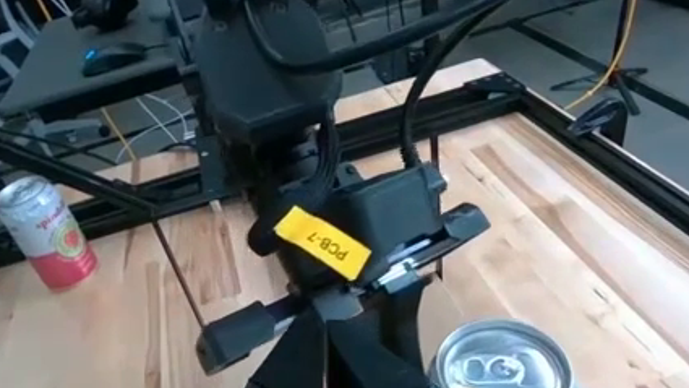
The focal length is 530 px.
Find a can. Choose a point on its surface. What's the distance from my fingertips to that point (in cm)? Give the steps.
Where the fingertips would meet: at (335, 335), depth ≈ 10.9 cm
Can: at (38, 219), depth ≈ 55.2 cm
Forward = object depth − fingertip depth = 55.2 − 10.9 = 44.3 cm
Right of the fingertips ≈ -27.0 cm
Down from the fingertips ≈ -4.6 cm
Total distance = √(forward² + right² + down²) = √(44.3² + (-27.0)² + (-4.6)²) = 52.1 cm
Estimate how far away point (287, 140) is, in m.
0.251
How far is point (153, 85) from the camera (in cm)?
100.7
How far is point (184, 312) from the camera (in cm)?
54.2
